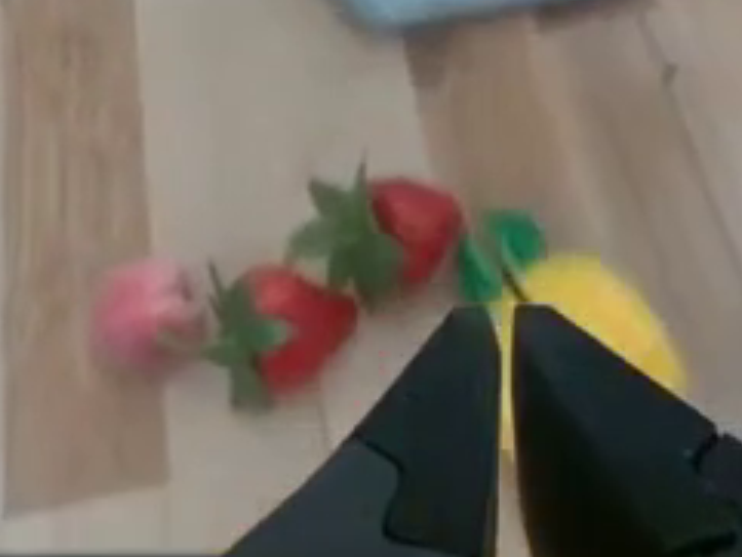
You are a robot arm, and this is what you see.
Question: In the real world, how wide is the strawberry located at x=284, y=318 (centimeters)? Format: JSON
Answer: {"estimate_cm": 4}

Question: What distance separates the strawberry located at x=284, y=318 from the camera (centimeters)? Format: JSON
Answer: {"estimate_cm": 26}

